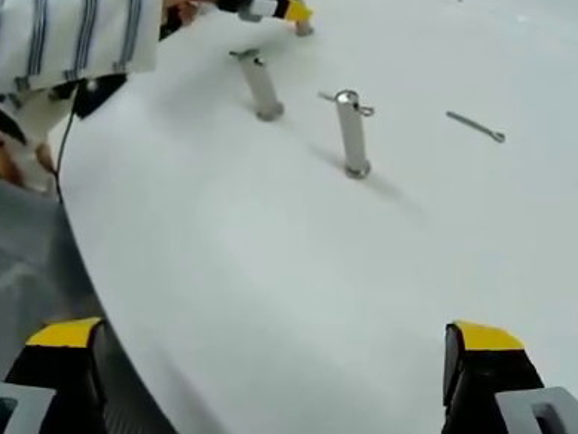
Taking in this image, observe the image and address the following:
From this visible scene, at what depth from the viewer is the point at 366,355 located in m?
0.15

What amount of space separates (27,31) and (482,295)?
0.40 meters

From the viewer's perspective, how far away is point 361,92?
26.6 cm

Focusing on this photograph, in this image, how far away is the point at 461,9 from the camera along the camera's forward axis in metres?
0.33

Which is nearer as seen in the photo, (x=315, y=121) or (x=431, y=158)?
(x=431, y=158)

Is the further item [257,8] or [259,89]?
[257,8]

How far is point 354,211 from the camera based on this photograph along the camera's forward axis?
199 millimetres

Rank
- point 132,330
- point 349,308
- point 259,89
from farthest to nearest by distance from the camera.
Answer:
1. point 259,89
2. point 132,330
3. point 349,308

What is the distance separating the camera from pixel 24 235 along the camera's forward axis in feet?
0.76

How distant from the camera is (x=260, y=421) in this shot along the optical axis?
13.9 centimetres

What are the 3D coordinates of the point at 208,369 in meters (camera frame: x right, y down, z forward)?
(-0.044, 0.088, 0.161)

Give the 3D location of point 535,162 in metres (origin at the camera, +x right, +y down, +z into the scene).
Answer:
(0.183, -0.034, 0.178)

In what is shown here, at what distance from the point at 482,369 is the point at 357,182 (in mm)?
155

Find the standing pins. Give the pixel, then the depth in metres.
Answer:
(260, 82), 0.243 metres

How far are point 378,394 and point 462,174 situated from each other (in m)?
0.15

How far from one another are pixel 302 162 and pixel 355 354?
0.14m

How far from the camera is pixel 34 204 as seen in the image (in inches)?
10.41

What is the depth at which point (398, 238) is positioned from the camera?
0.18 metres
